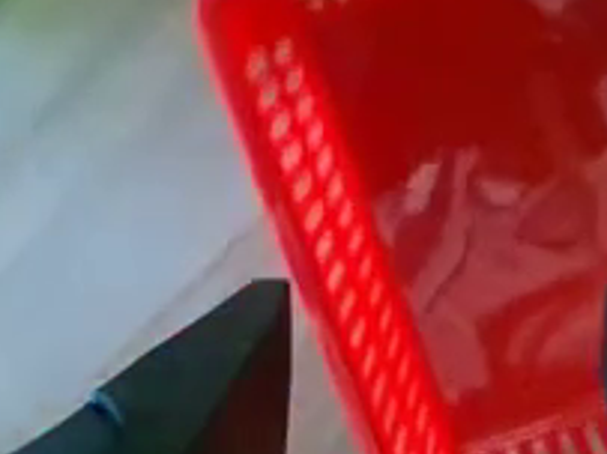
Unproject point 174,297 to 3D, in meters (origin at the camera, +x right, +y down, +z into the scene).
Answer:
(-0.034, 0.019, 0.267)

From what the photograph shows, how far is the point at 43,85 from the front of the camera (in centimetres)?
25.6

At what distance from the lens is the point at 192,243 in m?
0.26

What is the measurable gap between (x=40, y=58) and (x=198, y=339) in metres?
0.18

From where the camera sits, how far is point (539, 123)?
0.792 ft

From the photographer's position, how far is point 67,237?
0.27 metres

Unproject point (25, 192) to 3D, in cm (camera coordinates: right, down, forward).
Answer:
(-7.3, -1.0, 26.3)

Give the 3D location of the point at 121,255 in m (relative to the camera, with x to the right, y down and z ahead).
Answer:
(-0.048, 0.007, 0.266)

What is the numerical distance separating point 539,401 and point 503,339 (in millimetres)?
21

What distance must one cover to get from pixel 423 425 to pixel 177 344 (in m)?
0.16

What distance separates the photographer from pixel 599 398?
0.26 meters

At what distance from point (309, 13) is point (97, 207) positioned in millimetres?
79

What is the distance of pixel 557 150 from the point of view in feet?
0.80

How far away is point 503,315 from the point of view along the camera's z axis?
0.837 ft

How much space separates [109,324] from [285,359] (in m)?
0.18

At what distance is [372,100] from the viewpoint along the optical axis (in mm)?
244

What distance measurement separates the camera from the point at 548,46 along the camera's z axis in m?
0.24
